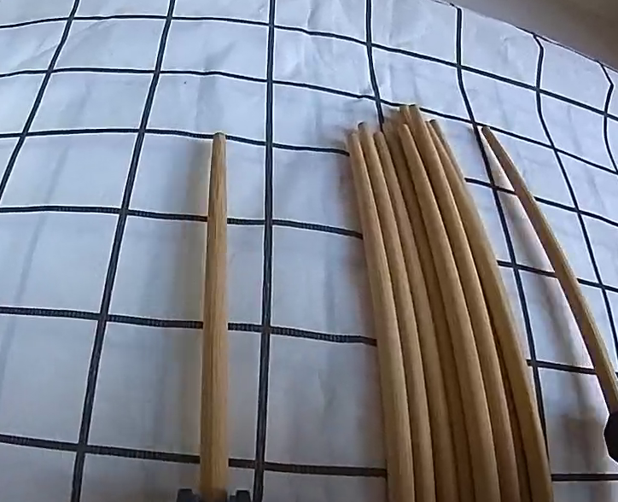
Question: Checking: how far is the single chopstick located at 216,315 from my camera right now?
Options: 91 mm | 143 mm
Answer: 143 mm

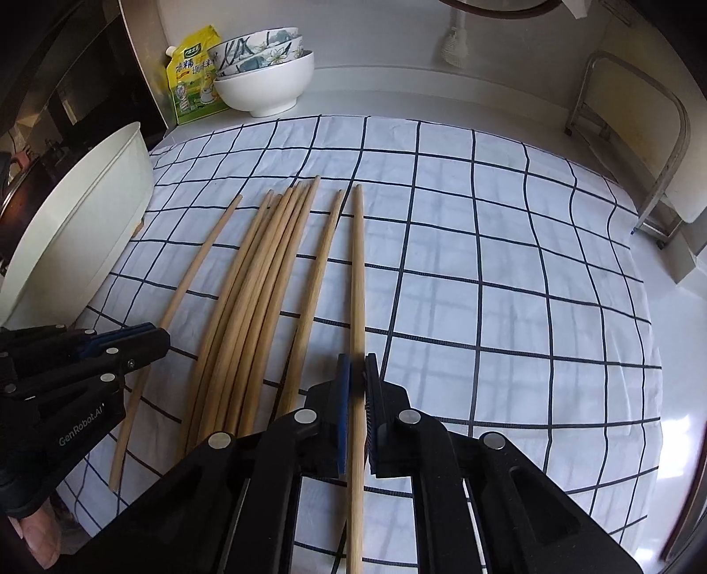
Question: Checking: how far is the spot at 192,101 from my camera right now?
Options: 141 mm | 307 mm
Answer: 307 mm

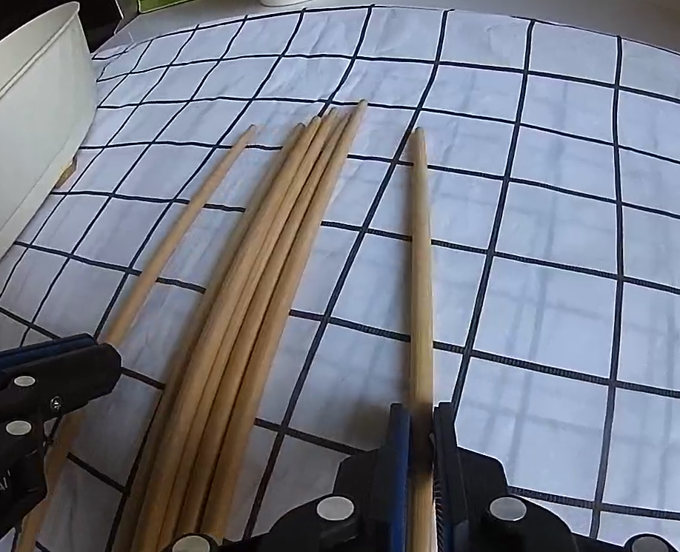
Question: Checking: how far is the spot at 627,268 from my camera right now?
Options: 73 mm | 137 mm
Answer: 137 mm

